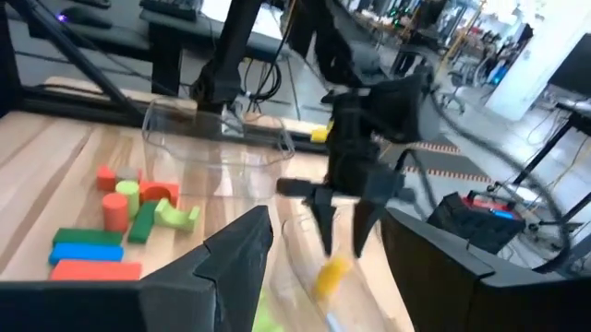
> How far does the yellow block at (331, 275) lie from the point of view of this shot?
43.4 cm
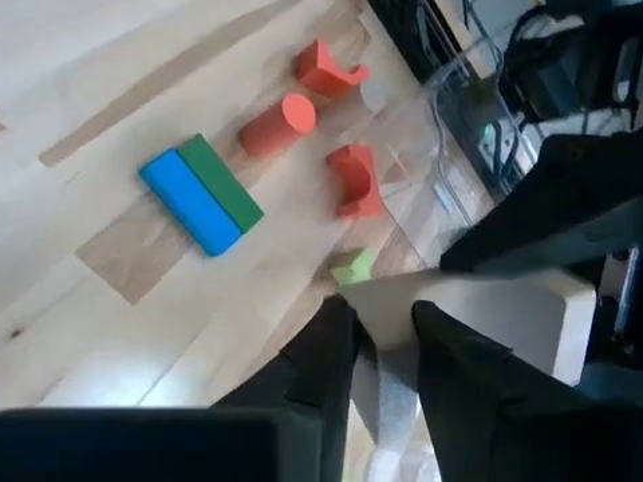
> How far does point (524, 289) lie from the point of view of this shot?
11.9 cm
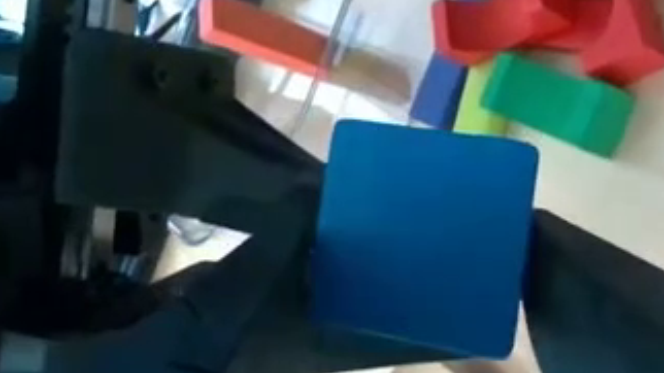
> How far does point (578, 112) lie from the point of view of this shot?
28.6 cm
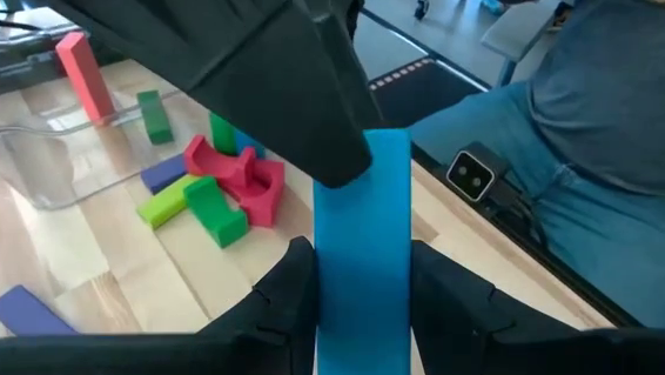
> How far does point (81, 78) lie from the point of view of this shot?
37.2 cm
